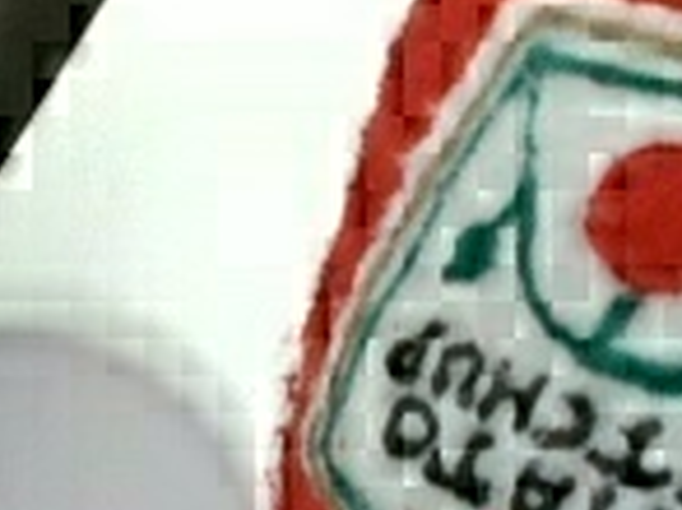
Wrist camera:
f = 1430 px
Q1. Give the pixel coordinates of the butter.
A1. not in the image

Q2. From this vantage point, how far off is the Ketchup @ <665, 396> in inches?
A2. around 5.5 inches

